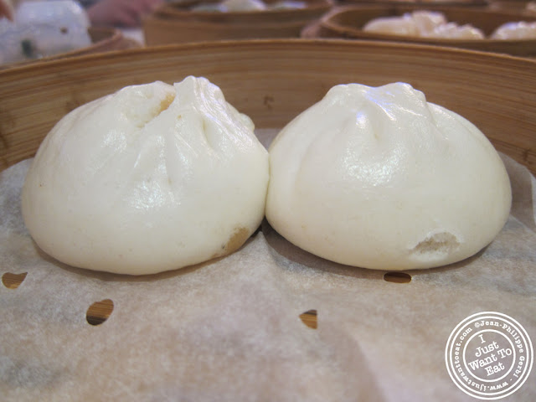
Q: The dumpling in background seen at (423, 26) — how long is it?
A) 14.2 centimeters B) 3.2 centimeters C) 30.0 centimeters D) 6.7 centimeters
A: D) 6.7 centimeters
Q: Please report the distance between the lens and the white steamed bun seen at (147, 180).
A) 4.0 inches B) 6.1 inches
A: B) 6.1 inches
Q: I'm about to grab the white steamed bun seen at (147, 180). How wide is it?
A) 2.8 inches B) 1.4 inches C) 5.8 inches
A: A) 2.8 inches
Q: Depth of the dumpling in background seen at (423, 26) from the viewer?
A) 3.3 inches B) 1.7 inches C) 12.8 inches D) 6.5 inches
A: C) 12.8 inches
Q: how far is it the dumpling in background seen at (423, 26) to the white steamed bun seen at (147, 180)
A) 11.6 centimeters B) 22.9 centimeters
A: B) 22.9 centimeters
